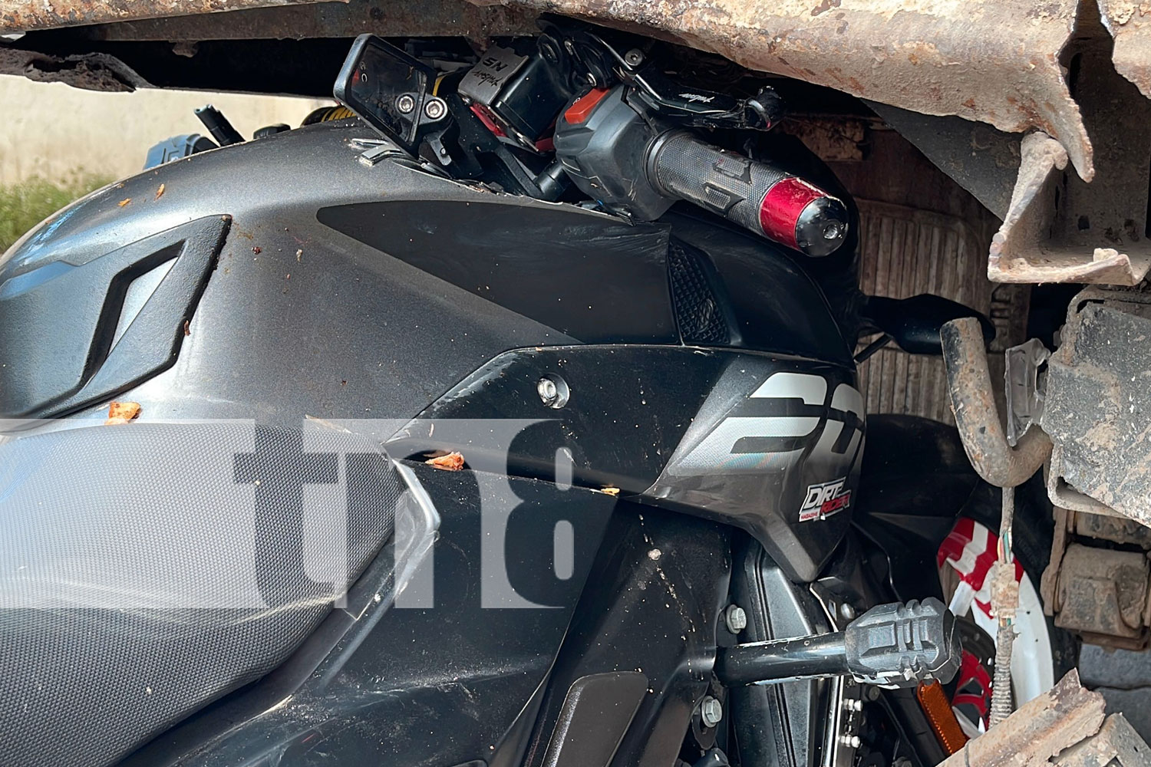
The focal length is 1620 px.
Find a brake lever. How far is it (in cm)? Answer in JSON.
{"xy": [664, 87], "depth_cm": 105.6}
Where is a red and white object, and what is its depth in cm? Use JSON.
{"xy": [976, 591], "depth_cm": 152.3}
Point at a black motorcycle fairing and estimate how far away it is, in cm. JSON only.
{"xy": [671, 435], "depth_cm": 113.3}
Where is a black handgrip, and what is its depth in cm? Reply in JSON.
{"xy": [747, 193], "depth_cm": 105.6}
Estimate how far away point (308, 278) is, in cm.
103.6
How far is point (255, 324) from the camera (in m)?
1.013
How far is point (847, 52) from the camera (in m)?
0.894
